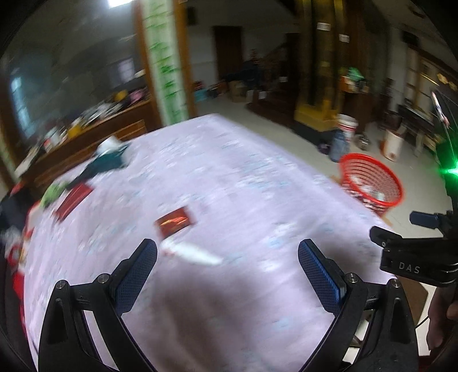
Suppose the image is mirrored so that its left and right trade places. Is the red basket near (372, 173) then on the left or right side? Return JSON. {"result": "left"}
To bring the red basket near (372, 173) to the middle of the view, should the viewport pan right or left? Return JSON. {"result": "right"}
